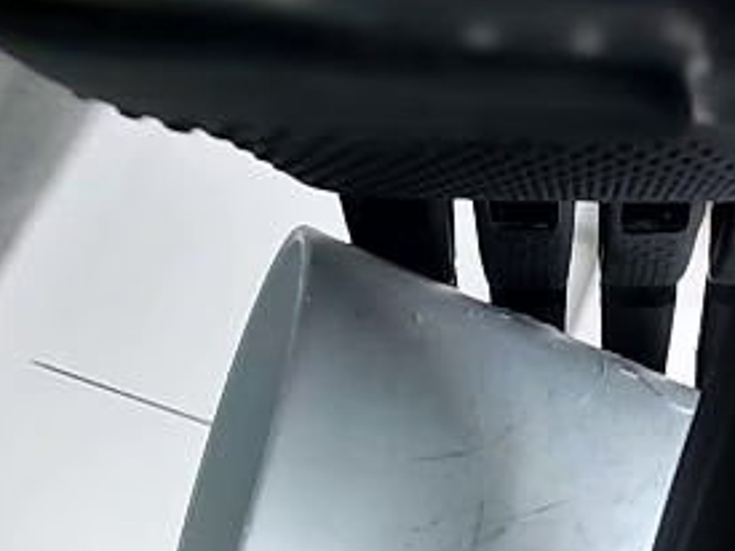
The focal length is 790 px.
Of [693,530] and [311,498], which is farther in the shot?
[311,498]

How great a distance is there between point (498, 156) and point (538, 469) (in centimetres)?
4.1

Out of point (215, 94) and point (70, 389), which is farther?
point (70, 389)

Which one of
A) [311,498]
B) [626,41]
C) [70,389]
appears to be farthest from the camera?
[70,389]

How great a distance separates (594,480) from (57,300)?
112.6 centimetres

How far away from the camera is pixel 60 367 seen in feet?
3.65

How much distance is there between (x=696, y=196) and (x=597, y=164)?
13 millimetres

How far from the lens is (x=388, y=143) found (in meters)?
0.07

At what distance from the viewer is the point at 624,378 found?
11.0 centimetres

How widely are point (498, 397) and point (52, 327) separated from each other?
110.8cm

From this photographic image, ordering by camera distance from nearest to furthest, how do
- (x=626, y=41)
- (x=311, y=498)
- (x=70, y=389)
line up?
(x=626, y=41) < (x=311, y=498) < (x=70, y=389)

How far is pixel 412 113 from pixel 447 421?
4.8 cm

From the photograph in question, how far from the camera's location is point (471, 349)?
4.12 inches

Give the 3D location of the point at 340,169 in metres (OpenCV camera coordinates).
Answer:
(-0.002, -0.011, 0.092)

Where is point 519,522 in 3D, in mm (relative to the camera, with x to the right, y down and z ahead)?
(18, 30, 95)

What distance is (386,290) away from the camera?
0.11 metres

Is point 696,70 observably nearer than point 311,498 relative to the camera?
Yes

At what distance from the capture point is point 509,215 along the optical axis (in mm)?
123

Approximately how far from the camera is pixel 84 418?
42.43 inches

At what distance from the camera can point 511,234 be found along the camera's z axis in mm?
126

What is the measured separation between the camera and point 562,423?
10.2 centimetres

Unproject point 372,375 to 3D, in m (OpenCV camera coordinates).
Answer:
(0.001, 0.012, 0.098)
